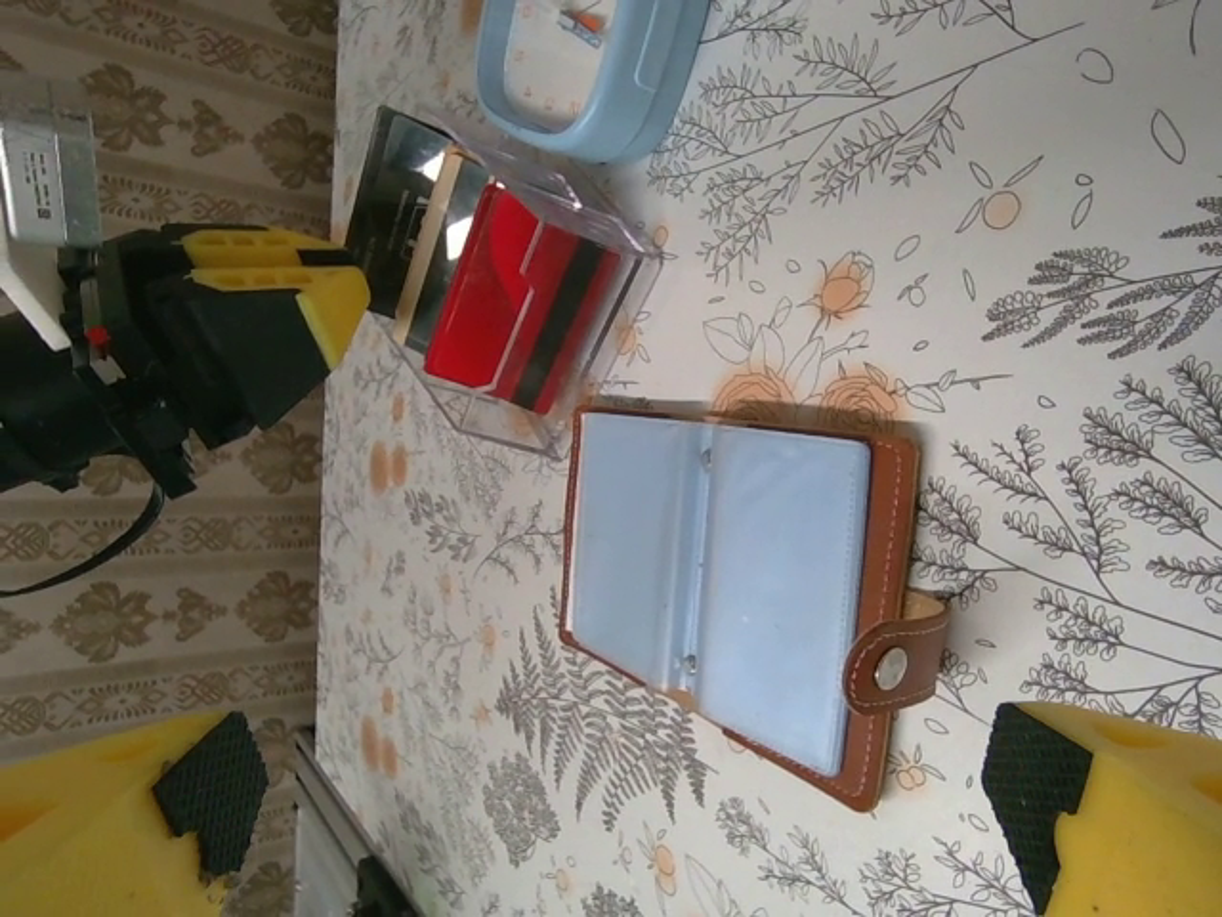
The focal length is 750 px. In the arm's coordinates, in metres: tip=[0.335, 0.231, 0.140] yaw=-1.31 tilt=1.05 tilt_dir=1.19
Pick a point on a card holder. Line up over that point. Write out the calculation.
Card holder: at (770, 635)
Spot straight below the gripper: (1075, 642)
Error right in the picture ≈ -0.082 m
Error up in the picture ≈ -0.004 m
Picture right, in the arm's axes = (cos(yaw), sin(yaw)) = (cos(-1.31), sin(-1.31)) = (0.258, -0.966)
Picture up, in the arm's axes = (-sin(yaw), cos(yaw)) = (0.966, 0.258)
Move = error right * picture right + error up * picture up = -0.082 * (0.258, -0.966) + (-0.004) * (0.966, 0.258) = (-0.025, 0.078) m
Target = tip + move = (0.335, 0.231) + (-0.025, 0.078) = (0.310, 0.309) m
Distance to move = sqrt((-0.025)^2 + 0.078^2) = 0.082 m
Lined up already (within 0.02 m)? 0.082 >= 0.02, so no
